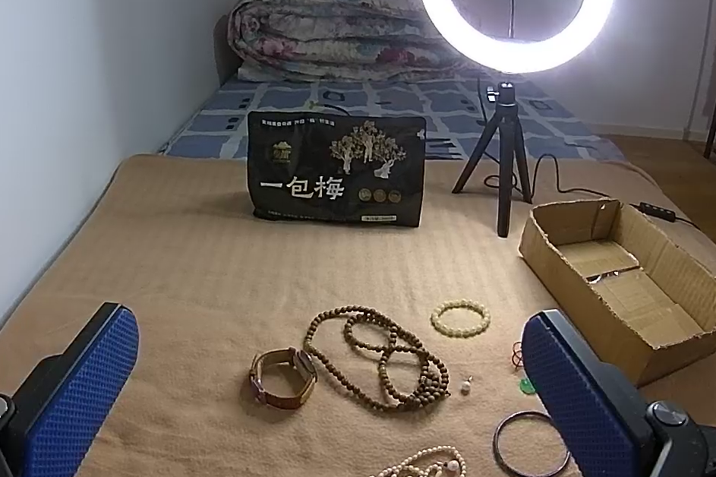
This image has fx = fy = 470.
Is the black snack bag seen at x=313, y=166 wider than 0.06 meters across?
=> Yes.
Destination is the brown watch. Moving the black snack bag seen at x=313, y=166 there: closer to the camera or farther from the camera?
=> Closer.
Compared with the brown watch, is the black snack bag seen at x=313, y=166 down or up in the picture?
=> Up.
